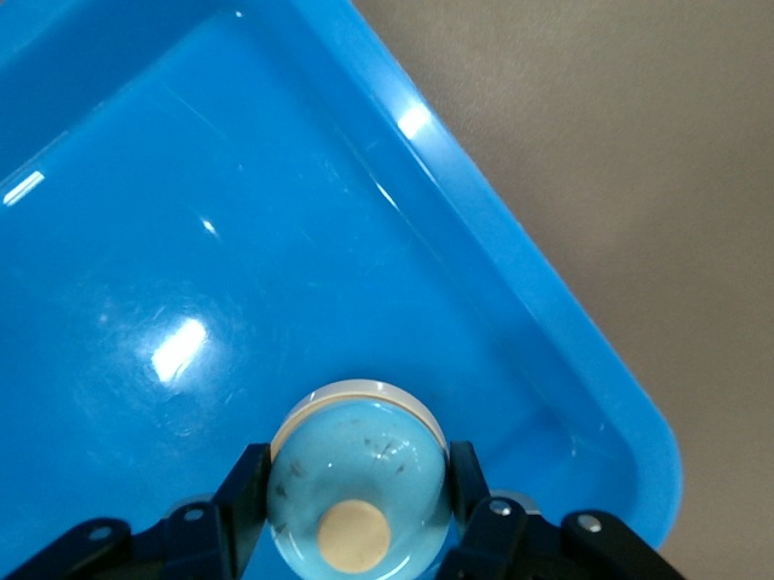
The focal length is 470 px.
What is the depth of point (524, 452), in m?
0.180
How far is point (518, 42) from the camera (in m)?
0.175
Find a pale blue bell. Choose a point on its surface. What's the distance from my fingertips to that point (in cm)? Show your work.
Where the fingertips would meet: at (358, 462), depth ~ 16.4 cm
Pale blue bell: at (357, 477), depth ~ 13.1 cm
Ahead = object depth - fingertip depth = 13.1 - 16.4 = -3.3 cm
Right of the fingertips ~ 0.2 cm
Down from the fingertips ~ -0.8 cm
Distance = sqrt(ahead**2 + right**2 + down**2) = sqrt((-3.3)**2 + 0.2**2 + (-0.8)**2) = 3.4 cm
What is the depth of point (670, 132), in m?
0.177
